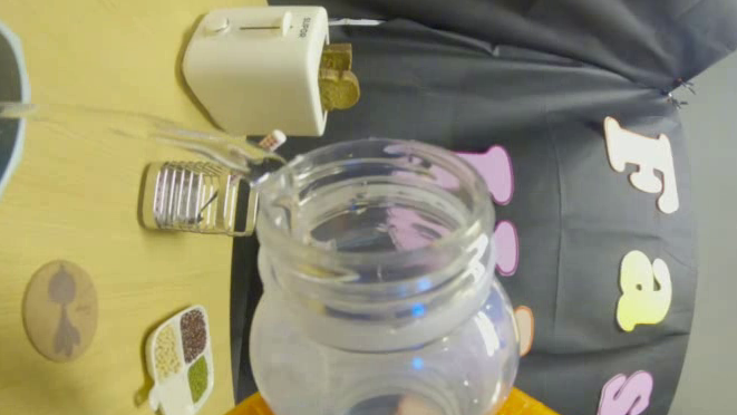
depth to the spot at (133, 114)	29.3 cm
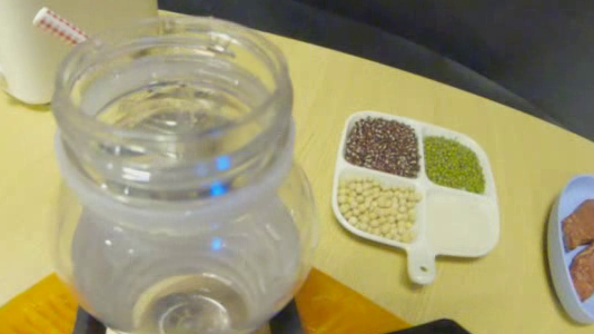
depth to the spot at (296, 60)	41.5 cm
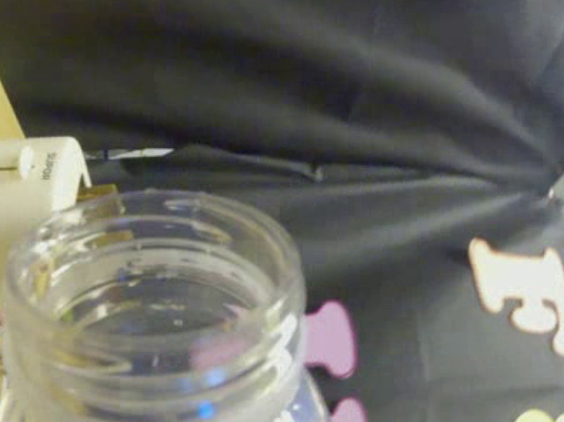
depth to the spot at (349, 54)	81.3 cm
